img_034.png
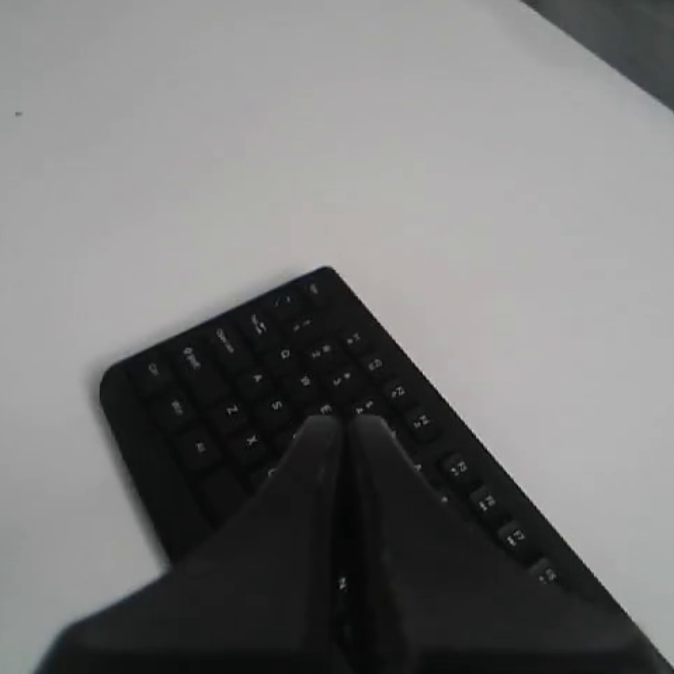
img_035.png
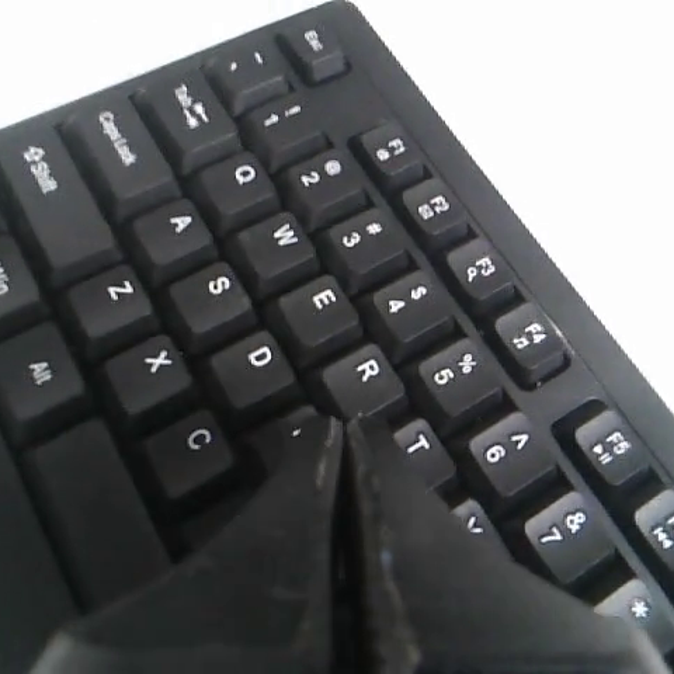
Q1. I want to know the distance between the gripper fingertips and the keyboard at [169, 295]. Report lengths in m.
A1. about 0.061 m

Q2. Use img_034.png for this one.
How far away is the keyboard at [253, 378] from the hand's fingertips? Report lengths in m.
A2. about 0.225 m

